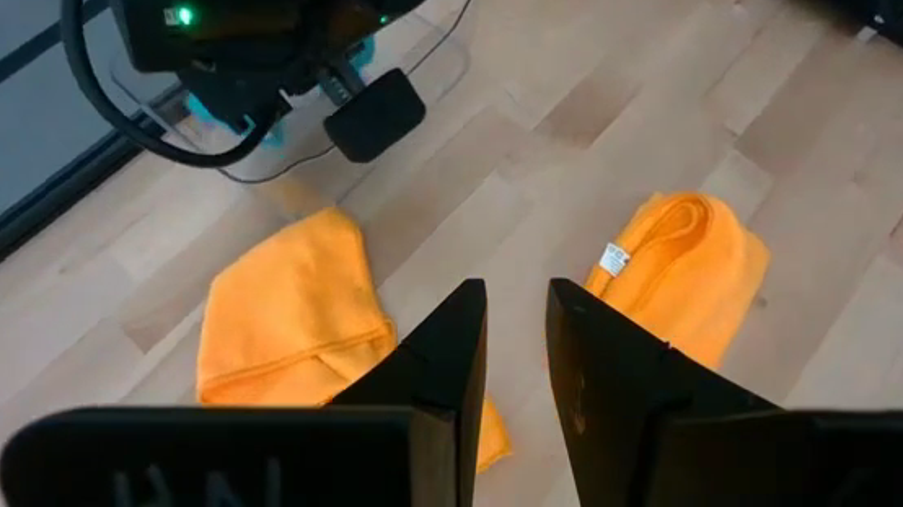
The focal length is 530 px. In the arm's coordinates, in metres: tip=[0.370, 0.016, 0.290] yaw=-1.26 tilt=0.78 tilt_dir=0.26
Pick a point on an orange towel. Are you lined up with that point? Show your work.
Orange towel: at (297, 328)
Going straight down, the gripper lands at: (466, 418)
Offset right in the image: about -0.121 m
Offset up in the image: about 0.058 m
Image right, in the arm's axes = (cos(yaw), sin(yaw)) = (cos(-1.26), sin(-1.26)) = (0.306, -0.952)
Image up, in the arm's axes = (-sin(yaw), cos(yaw)) = (0.952, 0.306)
Move = offset right * image right + offset up * image up = -0.121 * (0.306, -0.952) + 0.058 * (0.952, 0.306) = (0.018, 0.133) m
New position = tip + move = (0.370, 0.016) + (0.018, 0.133) = (0.388, 0.149) m
Distance to move = sqrt(0.018^2 + 0.133^2) = 0.134 m
Lined up (within 0.02 m)? 0.134 >= 0.02, so no
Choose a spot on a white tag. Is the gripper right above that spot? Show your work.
White tag: at (613, 260)
Going straight down, the gripper lands at: (466, 418)
Offset right in the image: about 0.108 m
Offset up in the image: about 0.108 m
Image right, in the arm's axes = (cos(yaw), sin(yaw)) = (cos(-1.26), sin(-1.26)) = (0.306, -0.952)
Image up, in the arm's axes = (-sin(yaw), cos(yaw)) = (0.952, 0.306)
Move = offset right * image right + offset up * image up = 0.108 * (0.306, -0.952) + 0.108 * (0.952, 0.306) = (0.136, -0.070) m
New position = tip + move = (0.370, 0.016) + (0.136, -0.070) = (0.506, -0.054) m
Distance to move = sqrt(0.136^2 + (-0.070)^2) = 0.153 m
Lined up (within 0.02 m)? 0.153 >= 0.02, so no
